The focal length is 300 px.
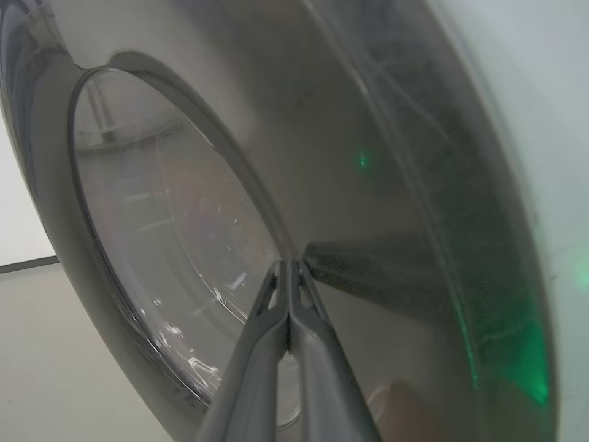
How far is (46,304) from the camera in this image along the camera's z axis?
90.3 centimetres

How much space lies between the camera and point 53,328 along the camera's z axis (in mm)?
831

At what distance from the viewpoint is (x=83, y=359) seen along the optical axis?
30.56 inches

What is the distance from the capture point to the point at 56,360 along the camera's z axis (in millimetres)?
749

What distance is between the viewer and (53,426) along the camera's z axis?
2.002 feet
